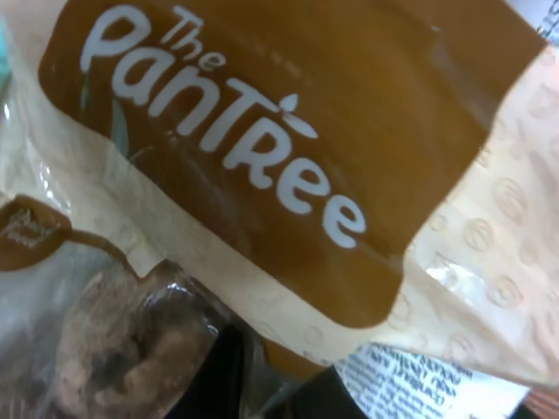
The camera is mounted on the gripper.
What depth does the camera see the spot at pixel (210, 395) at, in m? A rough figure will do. It's roughly 0.06 metres from the lens.
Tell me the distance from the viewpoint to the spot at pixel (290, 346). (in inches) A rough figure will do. Maybe 3 inches.
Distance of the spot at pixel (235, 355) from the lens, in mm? About 77 millimetres.
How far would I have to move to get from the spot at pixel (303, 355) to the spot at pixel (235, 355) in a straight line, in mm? About 14 millimetres, straight-line.
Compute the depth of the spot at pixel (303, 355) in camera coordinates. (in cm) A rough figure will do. It's 8 centimetres away.
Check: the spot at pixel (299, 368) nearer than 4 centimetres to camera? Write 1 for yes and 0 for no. 0
